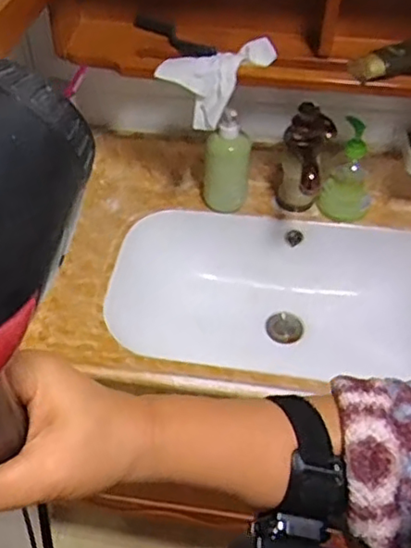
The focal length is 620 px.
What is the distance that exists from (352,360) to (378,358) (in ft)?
0.154

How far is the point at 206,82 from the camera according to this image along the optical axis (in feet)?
2.781

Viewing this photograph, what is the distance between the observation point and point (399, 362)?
1.091 m

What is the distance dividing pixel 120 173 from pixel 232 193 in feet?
0.707

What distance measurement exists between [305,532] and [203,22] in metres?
0.855

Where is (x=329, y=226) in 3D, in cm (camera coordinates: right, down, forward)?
(20.7, -8.0, 105.0)

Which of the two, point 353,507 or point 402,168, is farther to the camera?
point 402,168

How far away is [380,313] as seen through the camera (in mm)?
1066

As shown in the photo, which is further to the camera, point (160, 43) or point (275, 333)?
point (275, 333)

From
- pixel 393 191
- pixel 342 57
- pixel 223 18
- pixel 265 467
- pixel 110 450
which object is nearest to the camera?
pixel 110 450

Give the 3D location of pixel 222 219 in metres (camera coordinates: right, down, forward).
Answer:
(0.029, -0.095, 1.085)

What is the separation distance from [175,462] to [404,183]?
86.4cm

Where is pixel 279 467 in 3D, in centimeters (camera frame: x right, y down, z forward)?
(4.1, 10.7, 35.2)

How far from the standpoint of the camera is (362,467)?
13.82 inches

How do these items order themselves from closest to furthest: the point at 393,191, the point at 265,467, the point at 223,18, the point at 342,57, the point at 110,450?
the point at 110,450
the point at 265,467
the point at 342,57
the point at 223,18
the point at 393,191

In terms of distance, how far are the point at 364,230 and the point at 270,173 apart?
0.637 feet

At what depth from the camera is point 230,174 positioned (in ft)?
3.418

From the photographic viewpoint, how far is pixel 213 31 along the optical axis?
1.006 m

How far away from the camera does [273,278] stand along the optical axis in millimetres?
1127

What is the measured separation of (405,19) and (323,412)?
0.864 m

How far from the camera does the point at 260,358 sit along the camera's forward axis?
3.853ft

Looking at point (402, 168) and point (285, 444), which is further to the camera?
point (402, 168)

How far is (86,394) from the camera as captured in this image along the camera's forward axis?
0.314 m
